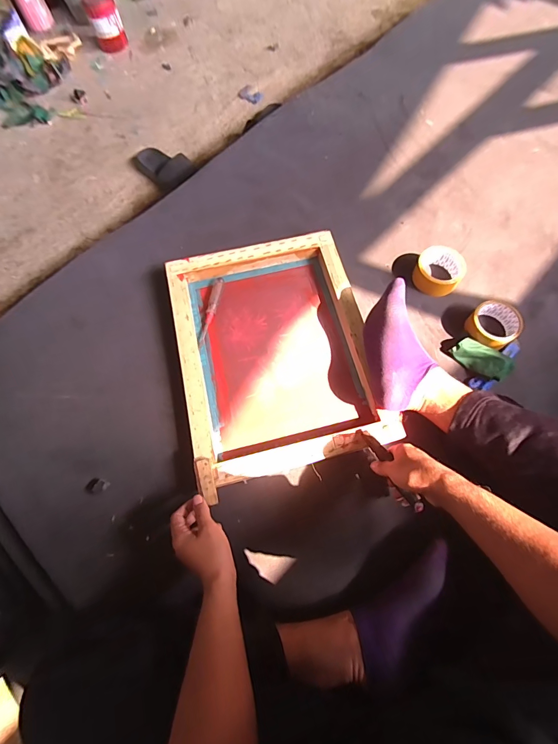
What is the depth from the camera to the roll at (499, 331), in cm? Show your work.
Edge pixels: (473, 310), (518, 338)
Real span parallel to the image plane ≈ 10.4 cm
Apparent span = √((518 − 473)² + (338 − 310)²) = 53 px
Focal length ≈ 360 px
Depth = focal length × real span ÷ apparent span = 360 × 10.4 ÷ 53 = 70.6 cm
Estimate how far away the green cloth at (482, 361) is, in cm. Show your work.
Edge pixels: (452, 347), (510, 372)
Real span parallel to the image plane ≈ 12.2 cm
Apparent span = √((510 − 452)² + (372 − 347)²) = 63 px
Depth = focal length × real span ÷ apparent span = 360 × 12.2 ÷ 63 = 69.7 cm
